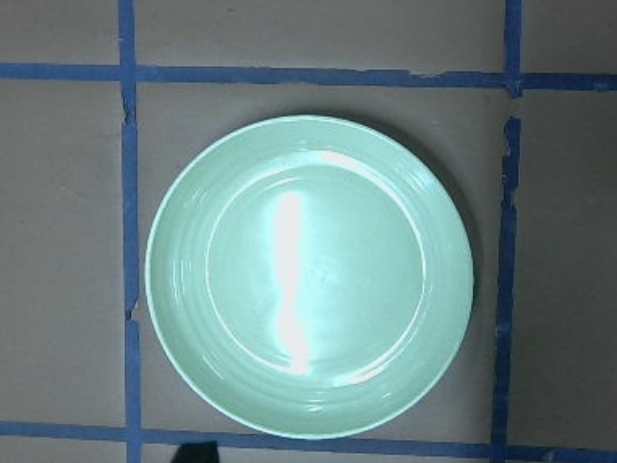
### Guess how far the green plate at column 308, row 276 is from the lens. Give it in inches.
approx. 19.2 inches

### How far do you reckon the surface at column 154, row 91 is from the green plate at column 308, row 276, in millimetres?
approx. 153 millimetres

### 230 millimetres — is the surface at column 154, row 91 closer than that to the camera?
no

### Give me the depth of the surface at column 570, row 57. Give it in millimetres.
approx. 439 millimetres

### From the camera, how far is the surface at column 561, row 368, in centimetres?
approx. 47.7 centimetres

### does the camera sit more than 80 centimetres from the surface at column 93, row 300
no

